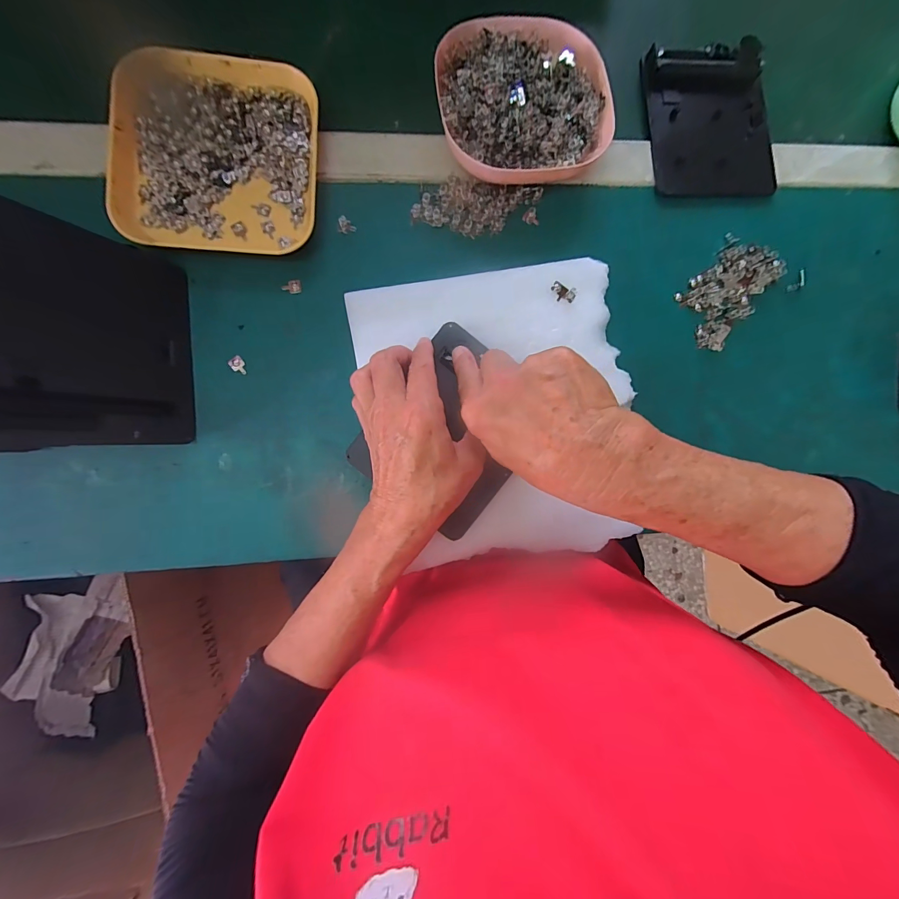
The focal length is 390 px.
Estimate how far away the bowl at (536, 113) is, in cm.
31.1
